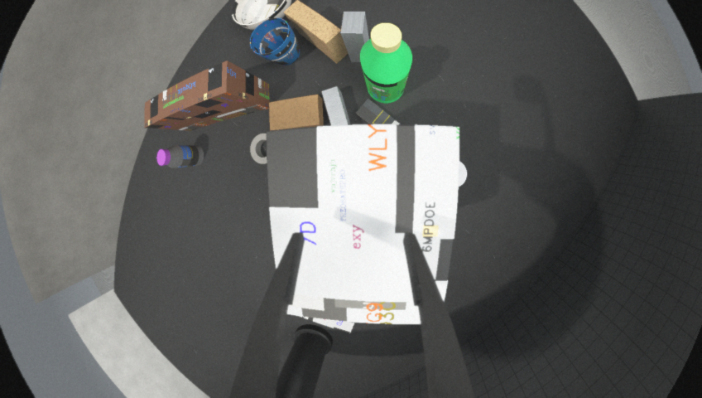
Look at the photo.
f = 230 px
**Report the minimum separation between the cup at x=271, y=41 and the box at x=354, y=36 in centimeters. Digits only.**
8.6

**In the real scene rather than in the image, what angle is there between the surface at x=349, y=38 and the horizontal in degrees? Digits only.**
90

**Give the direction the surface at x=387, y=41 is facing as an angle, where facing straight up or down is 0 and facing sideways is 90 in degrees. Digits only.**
0

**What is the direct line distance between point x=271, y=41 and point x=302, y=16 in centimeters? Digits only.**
9.0

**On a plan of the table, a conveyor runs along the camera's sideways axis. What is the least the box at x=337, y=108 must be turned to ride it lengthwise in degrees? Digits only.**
74

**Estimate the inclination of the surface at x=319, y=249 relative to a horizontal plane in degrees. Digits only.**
0

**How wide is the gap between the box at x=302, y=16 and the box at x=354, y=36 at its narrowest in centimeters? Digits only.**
0.5

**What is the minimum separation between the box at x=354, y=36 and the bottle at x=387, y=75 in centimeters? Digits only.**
2.1

